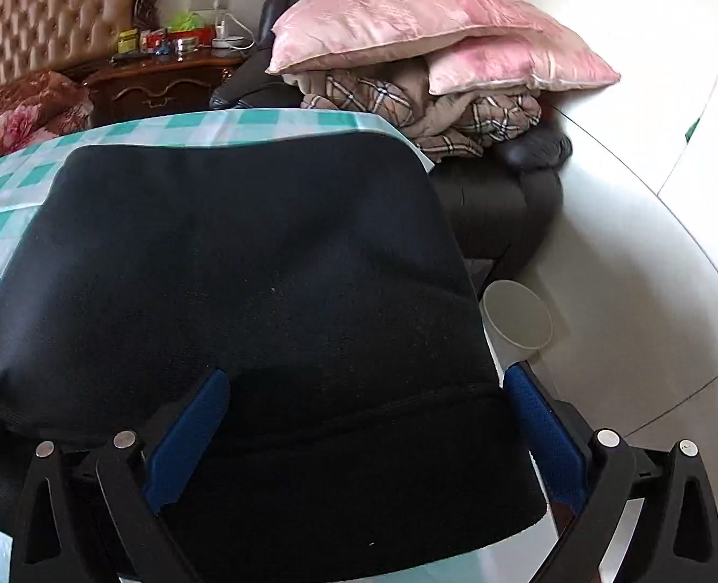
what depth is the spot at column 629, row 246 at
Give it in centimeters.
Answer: Around 57.5 centimeters.
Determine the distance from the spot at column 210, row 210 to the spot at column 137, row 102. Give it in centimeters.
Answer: That's roughly 102.5 centimeters.
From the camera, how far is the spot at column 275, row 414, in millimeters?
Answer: Estimated at 100 millimeters.
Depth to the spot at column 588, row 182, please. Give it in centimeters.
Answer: Estimated at 67.1 centimeters.
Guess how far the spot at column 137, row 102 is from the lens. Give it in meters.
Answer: Roughly 0.750 meters from the viewpoint.
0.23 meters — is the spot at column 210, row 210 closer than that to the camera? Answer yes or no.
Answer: yes
